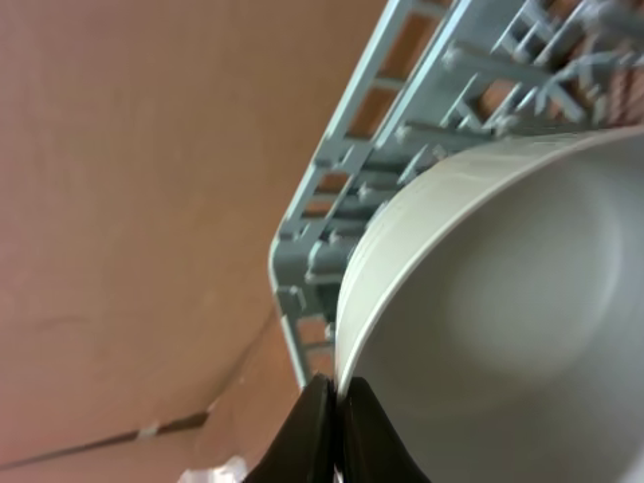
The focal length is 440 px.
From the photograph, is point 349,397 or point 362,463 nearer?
point 362,463

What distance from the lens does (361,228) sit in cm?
43.3

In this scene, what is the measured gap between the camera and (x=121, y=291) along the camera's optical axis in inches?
20.73

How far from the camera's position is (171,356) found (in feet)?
2.369

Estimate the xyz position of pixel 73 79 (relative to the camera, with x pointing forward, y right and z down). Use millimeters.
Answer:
(305, -172, -112)

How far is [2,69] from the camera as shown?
0.285m

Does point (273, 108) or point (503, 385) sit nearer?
point (503, 385)

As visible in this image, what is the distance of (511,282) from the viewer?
143 millimetres

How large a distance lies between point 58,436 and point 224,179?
0.745m

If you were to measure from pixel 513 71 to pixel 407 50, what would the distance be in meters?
0.071

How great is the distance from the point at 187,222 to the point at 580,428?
1.323 ft

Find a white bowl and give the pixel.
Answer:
(542, 283)

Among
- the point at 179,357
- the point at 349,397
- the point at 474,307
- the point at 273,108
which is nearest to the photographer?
the point at 349,397

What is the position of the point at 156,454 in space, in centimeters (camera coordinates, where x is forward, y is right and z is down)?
(117.0, -44.0, 56.7)

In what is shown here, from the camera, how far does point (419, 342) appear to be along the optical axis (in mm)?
144

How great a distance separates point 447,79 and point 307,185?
13.5cm

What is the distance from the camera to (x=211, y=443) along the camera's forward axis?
1055 mm

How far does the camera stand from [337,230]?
1.400ft
